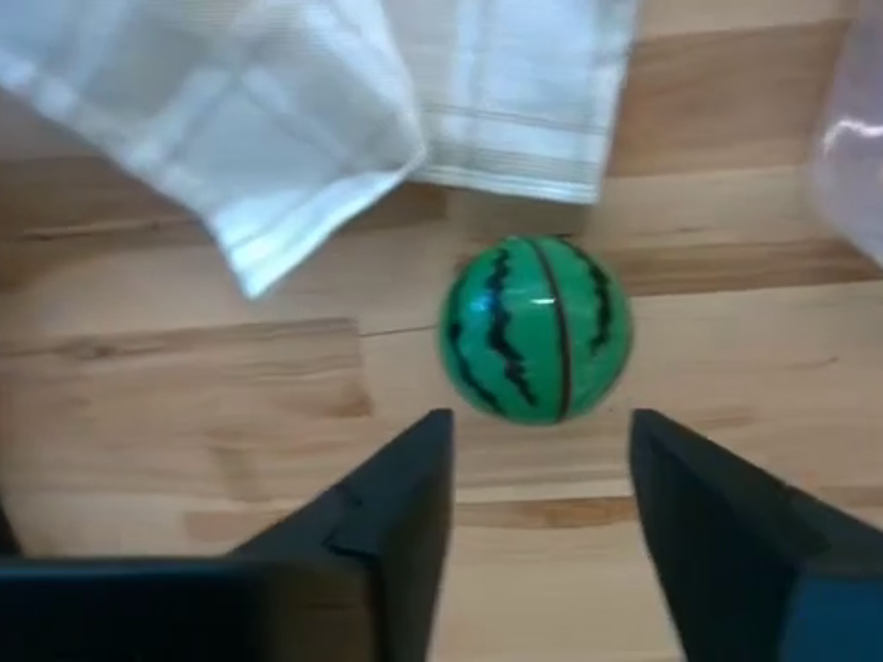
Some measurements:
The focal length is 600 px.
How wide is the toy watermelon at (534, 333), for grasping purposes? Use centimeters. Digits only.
5.8
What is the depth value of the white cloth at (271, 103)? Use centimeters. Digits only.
17.2
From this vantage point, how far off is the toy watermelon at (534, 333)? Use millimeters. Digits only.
169
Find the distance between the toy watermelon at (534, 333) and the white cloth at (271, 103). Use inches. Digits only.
4.0
